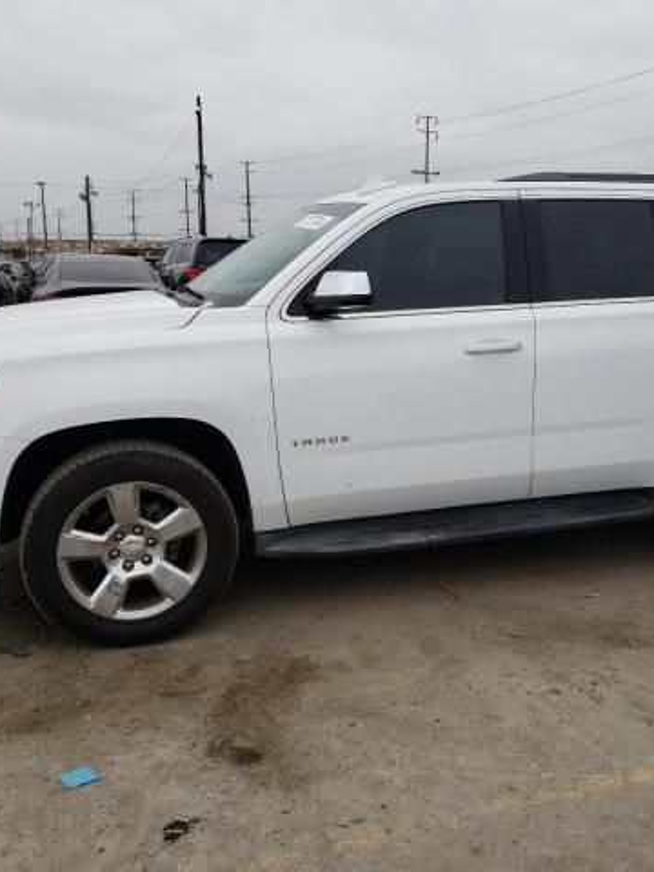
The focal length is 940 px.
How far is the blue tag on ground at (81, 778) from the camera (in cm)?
287.5
